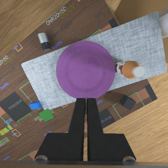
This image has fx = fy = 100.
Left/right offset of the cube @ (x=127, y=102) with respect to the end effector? Roughly 18.0 centimeters to the right.
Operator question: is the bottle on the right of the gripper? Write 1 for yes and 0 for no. 1
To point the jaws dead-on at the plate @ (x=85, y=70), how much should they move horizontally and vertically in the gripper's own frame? Move the gripper 0.5 centimeters to the left and 1.1 centimeters up.
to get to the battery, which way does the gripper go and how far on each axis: Approximately 16.5 centimeters to the left, 12.4 centimeters up and 28.5 centimeters forward.
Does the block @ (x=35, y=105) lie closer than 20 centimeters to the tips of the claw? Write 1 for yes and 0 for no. 0
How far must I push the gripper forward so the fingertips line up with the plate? 30.8 centimeters ahead.
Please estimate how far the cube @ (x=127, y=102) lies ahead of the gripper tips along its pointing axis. It's 26.7 centimeters.
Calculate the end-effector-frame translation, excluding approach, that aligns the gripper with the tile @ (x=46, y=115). 20.4 centimeters to the left and 21.9 centimeters down, then it's aligned.
